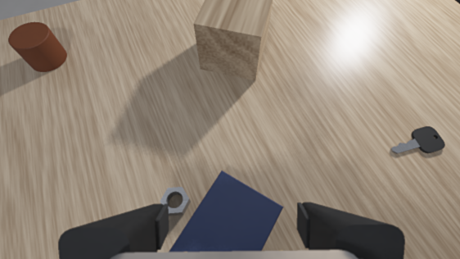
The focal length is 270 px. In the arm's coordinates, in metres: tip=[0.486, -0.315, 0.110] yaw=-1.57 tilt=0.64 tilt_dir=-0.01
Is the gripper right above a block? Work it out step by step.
Block: pixel (232, 29)
Going straight down, the gripper lands at: (232, 226)
Error right in the image ~ 0.001 m
Error up in the image ~ 0.150 m
Image right, in the arm's axes = (cos(yaw), sin(yaw)) = (cos(-1.57), sin(-1.57)) = (0.001, -1.000)
Image up, in the arm's axes = (-sin(yaw), cos(yaw)) = (1.000, 0.001)
Move = error right * image right + error up * image up = 0.001 * (0.001, -1.000) + 0.150 * (1.000, 0.001) = (0.150, -0.001) m
New position = tip + move = (0.486, -0.315) + (0.150, -0.001) = (0.636, -0.316) m
Distance to move = sqrt(0.150**2 + (-0.001)**2) = 0.150 m
Lined up (within 0.02 m)? 0.150 >= 0.02, so no
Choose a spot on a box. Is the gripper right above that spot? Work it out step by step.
Box: pixel (229, 220)
Going straight down, the gripper lands at: (232, 226)
Error right in the image ~ -0.002 m
Error up in the image ~ 0.004 m
Image right, in the arm's axes = (cos(yaw), sin(yaw)) = (cos(-1.57), sin(-1.57)) = (0.001, -1.000)
Image up, in the arm's axes = (-sin(yaw), cos(yaw)) = (1.000, 0.001)
Move = error right * image right + error up * image up = -0.002 * (0.001, -1.000) + 0.004 * (1.000, 0.001) = (0.004, 0.002) m
New position = tip + move = (0.486, -0.315) + (0.004, 0.002) = (0.490, -0.313) m
Distance to move = sqrt(0.004**2 + 0.002**2) = 0.004 m
Lined up (within 0.02 m)? 0.004 < 0.02, so yes
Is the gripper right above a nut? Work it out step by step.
Nut: pixel (172, 193)
Going straight down, the gripper lands at: (232, 226)
Error right in the image ~ -0.047 m
Error up in the image ~ 0.026 m
Image right, in the arm's axes = (cos(yaw), sin(yaw)) = (cos(-1.57), sin(-1.57)) = (0.001, -1.000)
Image up, in the arm's axes = (-sin(yaw), cos(yaw)) = (1.000, 0.001)
Move = error right * image right + error up * image up = -0.047 * (0.001, -1.000) + 0.026 * (1.000, 0.001) = (0.026, 0.047) m
New position = tip + move = (0.486, -0.315) + (0.026, 0.047) = (0.512, -0.268) m
Distance to move = sqrt(0.026**2 + 0.047**2) = 0.054 m
Lined up (within 0.02 m)? 0.054 >= 0.02, so no
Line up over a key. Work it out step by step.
Key: pixel (421, 141)
Going straight down, the gripper lands at: (232, 226)
Error right in the image ~ 0.171 m
Error up in the image ~ 0.073 m
Image right, in the arm's axes = (cos(yaw), sin(yaw)) = (cos(-1.57), sin(-1.57)) = (0.001, -1.000)
Image up, in the arm's axes = (-sin(yaw), cos(yaw)) = (1.000, 0.001)
Move = error right * image right + error up * image up = 0.171 * (0.001, -1.000) + 0.073 * (1.000, 0.001) = (0.073, -0.171) m
New position = tip + move = (0.486, -0.315) + (0.073, -0.171) = (0.559, -0.486) m
Distance to move = sqrt(0.073**2 + (-0.171)**2) = 0.186 m
Lined up to begin with (within 0.02 m)? 0.186 >= 0.02, so no
